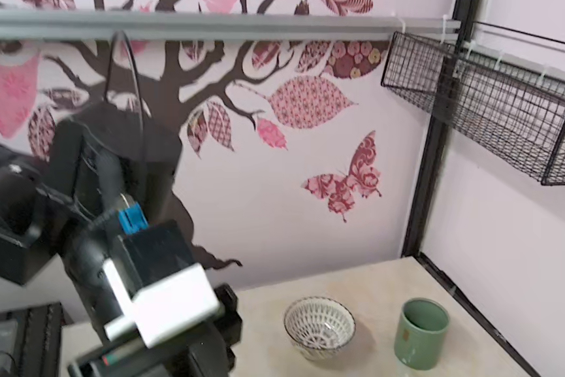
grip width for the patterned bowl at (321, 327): 10 cm
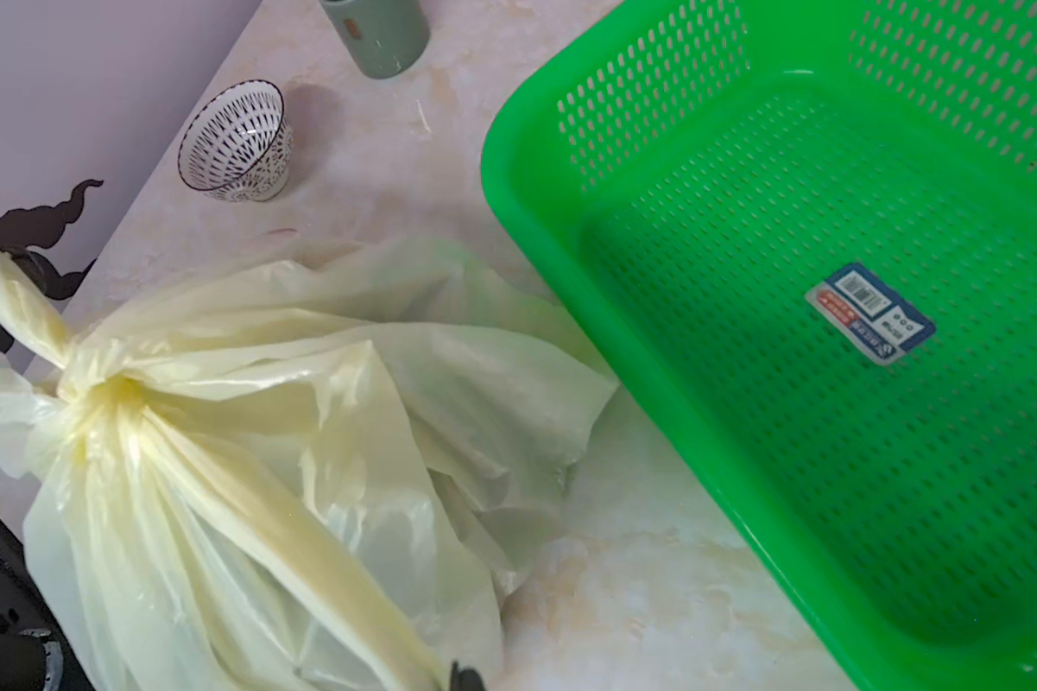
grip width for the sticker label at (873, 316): 4 cm
